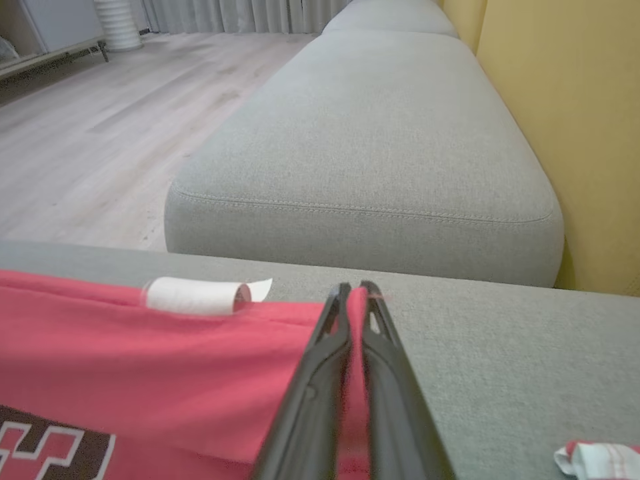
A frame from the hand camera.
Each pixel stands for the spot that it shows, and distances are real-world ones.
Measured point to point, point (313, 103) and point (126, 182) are 85.4cm apart.
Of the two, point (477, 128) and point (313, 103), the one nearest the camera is point (477, 128).
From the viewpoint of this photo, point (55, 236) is 94.9cm away.
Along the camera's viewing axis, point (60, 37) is 215.3cm out.
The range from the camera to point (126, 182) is 116.4cm.
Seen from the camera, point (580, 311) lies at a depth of 23.4cm.
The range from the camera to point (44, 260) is 31.6cm.
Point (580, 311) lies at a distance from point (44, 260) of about 46.6cm.
